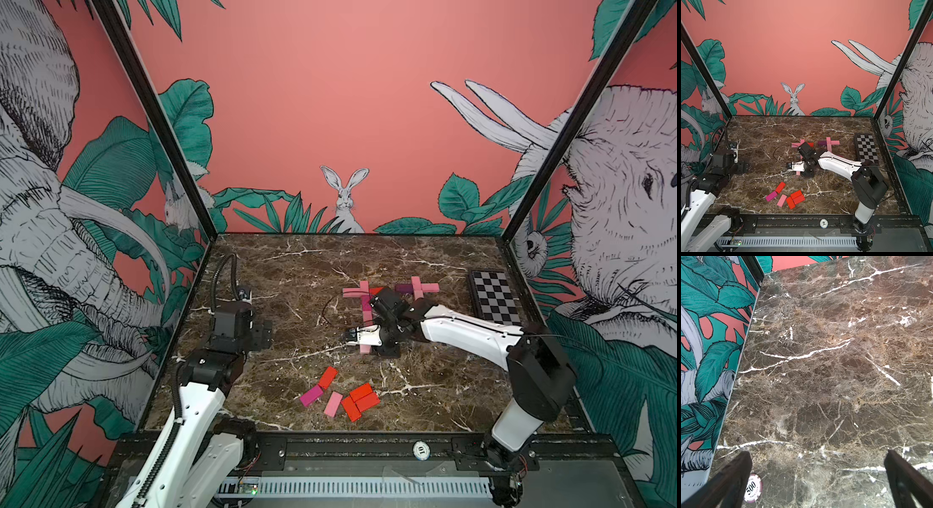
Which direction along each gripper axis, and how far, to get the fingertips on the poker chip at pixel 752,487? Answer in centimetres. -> left: 11.5cm, down: 19.0cm and forward: 8.1cm
